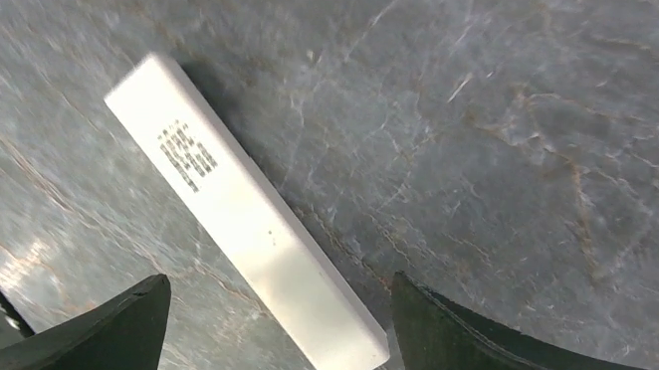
remaining end effector advance to the white strip seen at (156, 102) in m? Something like 0.062 m.
right shift needed to reach the white strip seen at (156, 102)? nope
